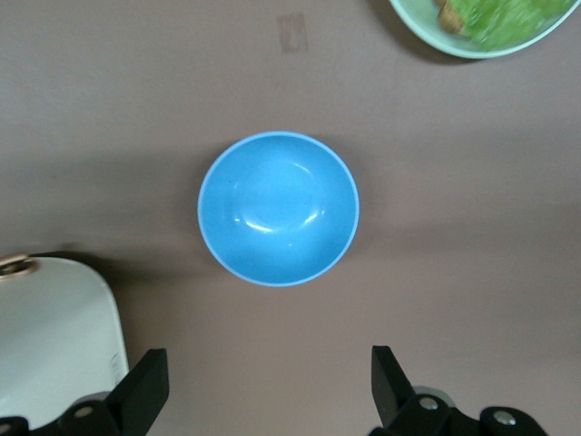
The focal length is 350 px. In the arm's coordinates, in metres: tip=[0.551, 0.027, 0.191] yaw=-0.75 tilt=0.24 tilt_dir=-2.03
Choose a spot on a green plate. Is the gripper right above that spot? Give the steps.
Green plate: pixel (427, 32)
Spot straight below the gripper: (268, 228)
Offset right in the picture ≈ 0.138 m
Offset up in the picture ≈ 0.167 m
Picture right, in the arm's axes = (cos(yaw), sin(yaw)) = (cos(-0.75), sin(-0.75)) = (0.732, -0.682)
Picture up, in the arm's axes = (-sin(yaw), cos(yaw)) = (0.682, 0.732)
Move = offset right × picture right + offset up × picture up = 0.138 × (0.732, -0.682) + 0.167 × (0.682, 0.732) = (0.215, 0.028) m
Goal = tip + move = (0.551, 0.027) + (0.215, 0.028) = (0.766, 0.055) m
Length of the move = √(0.215² + 0.028²) = 0.217 m
Lined up (within 0.02 m)? 0.217 ≥ 0.02, so no
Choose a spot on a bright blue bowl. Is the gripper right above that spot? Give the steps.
Bright blue bowl: pixel (278, 208)
Spot straight below the gripper: (268, 228)
Offset right in the picture ≈ 0.010 m
Offset up in the picture ≈ 0.019 m
Picture right, in the arm's axes = (cos(yaw), sin(yaw)) = (cos(-0.75), sin(-0.75)) = (0.732, -0.682)
Picture up, in the arm's axes = (-sin(yaw), cos(yaw)) = (0.682, 0.732)
Move = offset right × picture right + offset up × picture up = 0.010 × (0.732, -0.682) + 0.019 × (0.682, 0.732) = (0.020, 0.007) m
Goal = tip + move = (0.551, 0.027) + (0.020, 0.007) = (0.571, 0.034) m
Length of the move = √(0.020² + 0.007²) = 0.021 m
Lined up (within 0.02 m)? 0.021 ≥ 0.02, so no
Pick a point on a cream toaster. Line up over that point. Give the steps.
Cream toaster: pixel (54, 337)
Spot straight below the gripper: (268, 228)
Offset right in the picture ≈ -0.166 m
Offset up in the picture ≈ -0.054 m
Picture right, in the arm's axes = (cos(yaw), sin(yaw)) = (cos(-0.75), sin(-0.75)) = (0.732, -0.682)
Picture up, in the arm's axes = (-sin(yaw), cos(yaw)) = (0.682, 0.732)
Move = offset right × picture right + offset up × picture up = -0.166 × (0.732, -0.682) + (-0.054) × (0.682, 0.732) = (-0.158, 0.074) m
Goal = tip + move = (0.551, 0.027) + (-0.158, 0.074) = (0.393, 0.101) m
Length of the move = √((-0.158)² + 0.074²) = 0.174 m
Lined up already (within 0.02 m)? 0.174 ≥ 0.02, so no
